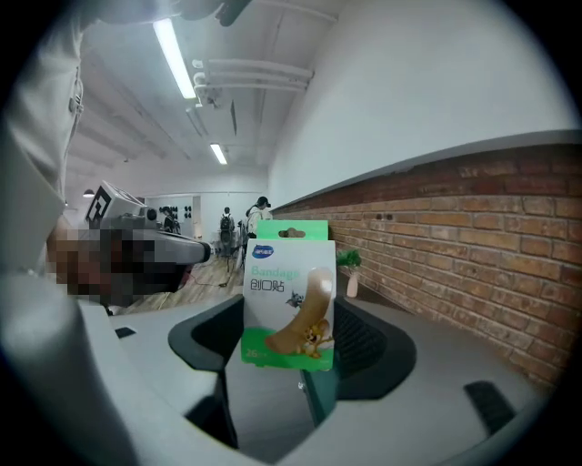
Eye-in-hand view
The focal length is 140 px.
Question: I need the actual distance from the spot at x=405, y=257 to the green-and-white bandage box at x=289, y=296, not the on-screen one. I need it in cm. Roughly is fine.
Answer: 74

